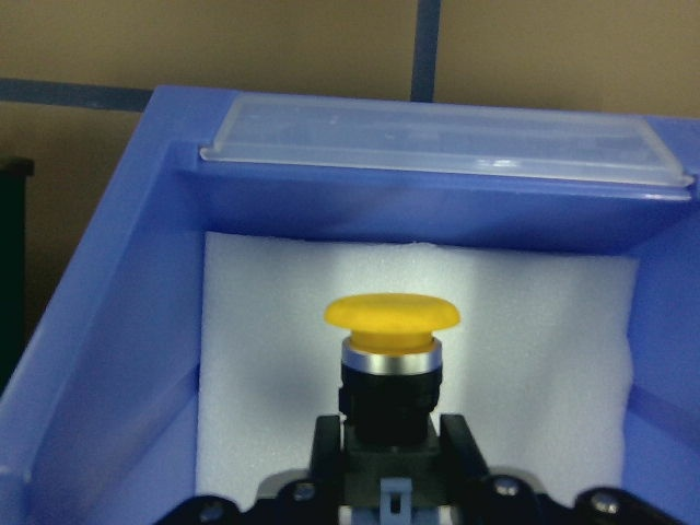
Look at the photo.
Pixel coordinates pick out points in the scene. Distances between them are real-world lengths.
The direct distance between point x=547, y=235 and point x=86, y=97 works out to 20.2 centimetres.
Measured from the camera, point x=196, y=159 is 15.8 centimetres away.
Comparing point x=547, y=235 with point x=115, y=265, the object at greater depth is point x=547, y=235.
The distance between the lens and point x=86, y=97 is 22.2 centimetres.
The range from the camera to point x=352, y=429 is 14.9 centimetres.
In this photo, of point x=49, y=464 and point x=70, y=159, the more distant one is point x=70, y=159.
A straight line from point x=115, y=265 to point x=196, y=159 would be 4.8 centimetres long.
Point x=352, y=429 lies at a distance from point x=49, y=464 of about 7.8 centimetres.
